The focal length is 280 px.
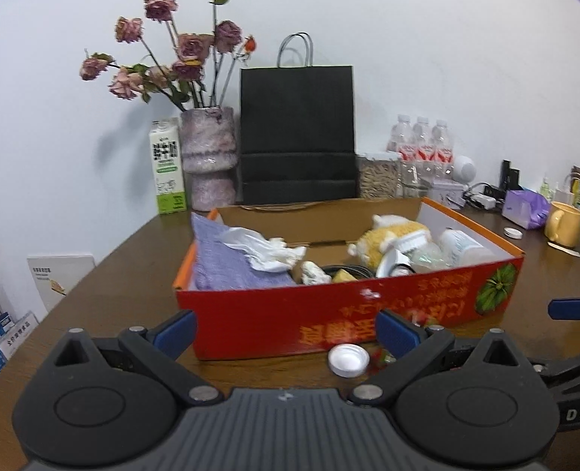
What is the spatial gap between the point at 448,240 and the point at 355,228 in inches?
6.53

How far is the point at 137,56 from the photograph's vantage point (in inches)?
23.15

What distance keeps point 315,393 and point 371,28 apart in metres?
0.83

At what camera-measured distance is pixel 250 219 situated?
407 mm

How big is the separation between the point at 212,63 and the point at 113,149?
38.6 centimetres

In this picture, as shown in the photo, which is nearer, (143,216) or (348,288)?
(348,288)

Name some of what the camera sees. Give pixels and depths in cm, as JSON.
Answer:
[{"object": "brown wooden table", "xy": [112, 291], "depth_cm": 31.4}]

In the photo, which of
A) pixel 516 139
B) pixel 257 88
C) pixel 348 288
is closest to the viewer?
pixel 348 288

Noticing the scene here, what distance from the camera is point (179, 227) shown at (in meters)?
0.55

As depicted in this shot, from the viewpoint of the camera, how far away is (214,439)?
4.2cm

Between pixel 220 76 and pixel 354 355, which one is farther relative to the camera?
pixel 220 76

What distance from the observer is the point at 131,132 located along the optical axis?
671mm

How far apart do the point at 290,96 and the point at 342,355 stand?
1.779ft

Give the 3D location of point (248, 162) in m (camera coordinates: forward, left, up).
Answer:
(0.610, 0.092, 0.163)

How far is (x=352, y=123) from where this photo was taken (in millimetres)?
576

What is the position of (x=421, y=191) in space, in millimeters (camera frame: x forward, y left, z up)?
(603, -308, 104)

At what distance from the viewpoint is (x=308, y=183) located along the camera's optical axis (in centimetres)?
62.3

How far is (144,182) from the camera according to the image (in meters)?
0.72
